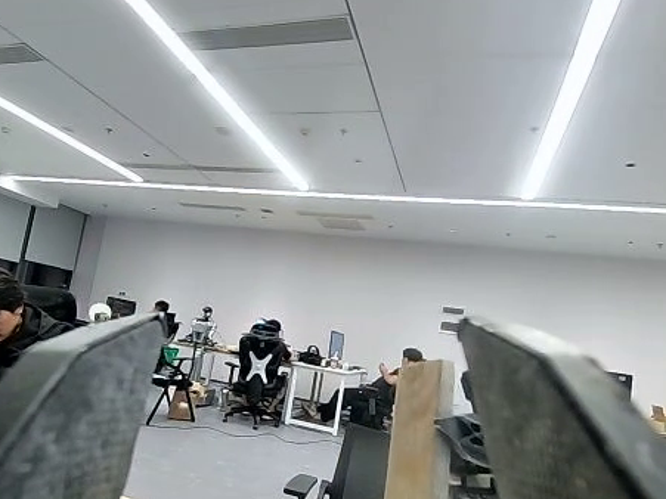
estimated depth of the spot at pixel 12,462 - 4.9 centimeters.
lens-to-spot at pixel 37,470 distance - 5.3 centimeters.
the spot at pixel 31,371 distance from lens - 5.8 centimeters.
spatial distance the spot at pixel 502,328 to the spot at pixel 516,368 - 0.9 centimeters.
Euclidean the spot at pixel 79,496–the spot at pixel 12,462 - 1.6 centimeters.
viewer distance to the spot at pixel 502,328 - 8.2 centimeters.
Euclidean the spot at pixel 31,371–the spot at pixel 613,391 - 8.1 centimeters.
